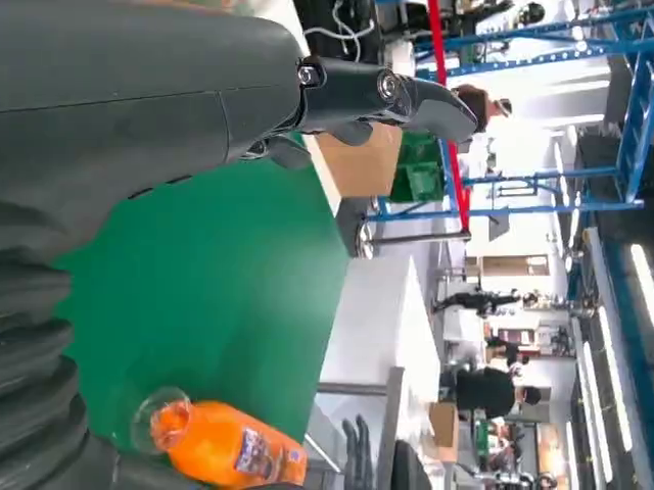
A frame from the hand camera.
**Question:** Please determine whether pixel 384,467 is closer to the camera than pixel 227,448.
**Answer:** No

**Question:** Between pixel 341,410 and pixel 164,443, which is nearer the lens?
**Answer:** Pixel 164,443

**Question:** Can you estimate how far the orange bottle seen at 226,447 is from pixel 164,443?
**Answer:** 6.4cm

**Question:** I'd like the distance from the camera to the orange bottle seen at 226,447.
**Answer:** 48.5cm

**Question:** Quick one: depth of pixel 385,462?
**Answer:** 122.5cm

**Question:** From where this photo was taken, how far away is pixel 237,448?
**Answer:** 49.1cm

